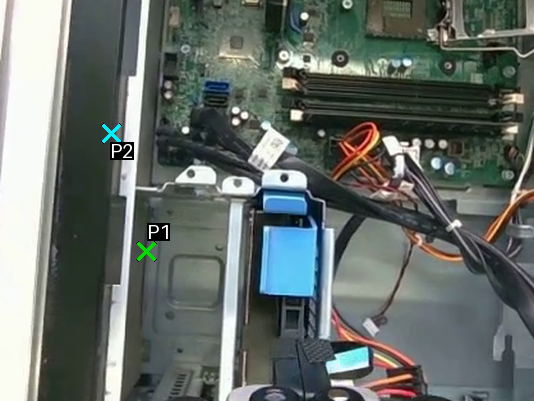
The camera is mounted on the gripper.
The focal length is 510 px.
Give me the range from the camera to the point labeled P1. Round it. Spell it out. Thirty-five centimetres.
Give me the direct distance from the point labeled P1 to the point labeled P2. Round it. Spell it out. Eighteen centimetres.
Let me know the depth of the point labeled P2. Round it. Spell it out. Eighteen centimetres.
